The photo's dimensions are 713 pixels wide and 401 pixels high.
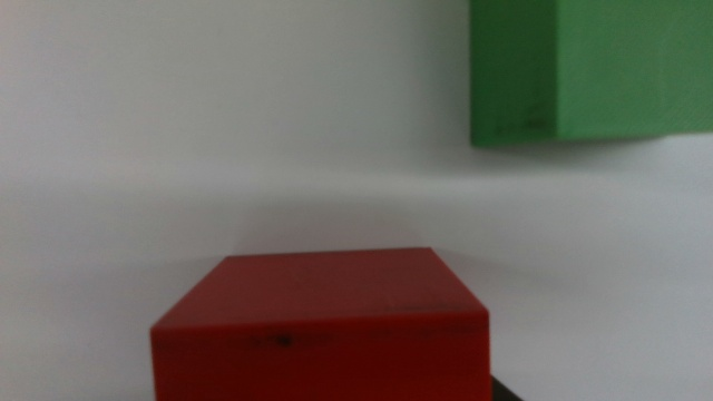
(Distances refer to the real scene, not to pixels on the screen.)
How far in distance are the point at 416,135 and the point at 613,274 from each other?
0.212ft

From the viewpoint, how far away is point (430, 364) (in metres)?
0.08

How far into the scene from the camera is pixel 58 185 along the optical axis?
0.13m

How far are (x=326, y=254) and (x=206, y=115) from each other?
1.89 inches

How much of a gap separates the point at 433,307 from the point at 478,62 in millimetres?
66

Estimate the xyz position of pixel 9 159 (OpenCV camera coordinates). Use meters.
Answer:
(-0.093, -0.011, 0.133)

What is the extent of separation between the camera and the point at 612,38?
0.09 metres

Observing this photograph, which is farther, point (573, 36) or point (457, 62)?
point (457, 62)

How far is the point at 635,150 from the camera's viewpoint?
0.429ft

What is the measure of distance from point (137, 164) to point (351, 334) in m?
0.08

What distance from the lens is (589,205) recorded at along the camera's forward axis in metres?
0.13

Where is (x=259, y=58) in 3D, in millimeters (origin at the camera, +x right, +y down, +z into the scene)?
(-26, -37, 129)

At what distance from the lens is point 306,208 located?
134 mm

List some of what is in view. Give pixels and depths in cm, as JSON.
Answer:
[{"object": "red cube", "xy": [323, 324], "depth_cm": 8.2}]

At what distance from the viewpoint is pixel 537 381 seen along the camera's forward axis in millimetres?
139

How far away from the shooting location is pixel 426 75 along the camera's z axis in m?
0.13

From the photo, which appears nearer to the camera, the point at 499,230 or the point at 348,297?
the point at 348,297

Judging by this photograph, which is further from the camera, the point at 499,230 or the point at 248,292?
the point at 499,230
